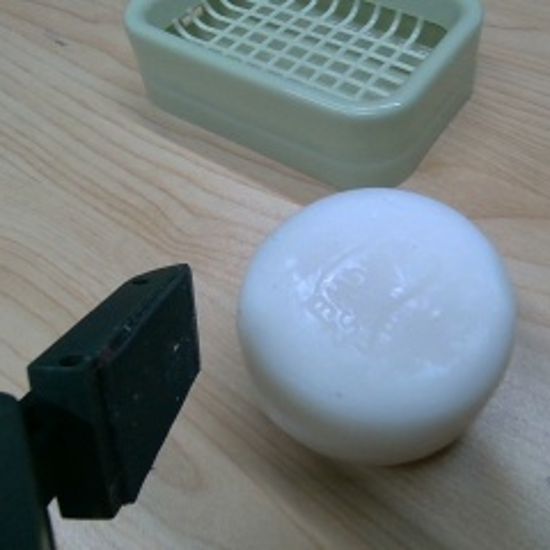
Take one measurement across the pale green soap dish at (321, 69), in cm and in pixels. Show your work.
Actual size ~ 12.5 cm
Edges: (150, 95), (468, 95)
Apparent size = 468 - 150 = 318 px
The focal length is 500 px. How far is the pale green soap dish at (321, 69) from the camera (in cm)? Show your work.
Distance from the camera = focal length * actual size / apparent size = 500 * 12.5 / 318 = 19.7 cm
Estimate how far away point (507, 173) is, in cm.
17.7
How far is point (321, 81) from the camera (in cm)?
18.8
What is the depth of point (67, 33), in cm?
23.5
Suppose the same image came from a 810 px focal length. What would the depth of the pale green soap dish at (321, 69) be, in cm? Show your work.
Distance from the camera = focal length * actual size / apparent size = 810 * 12.5 / 318 = 31.8 cm
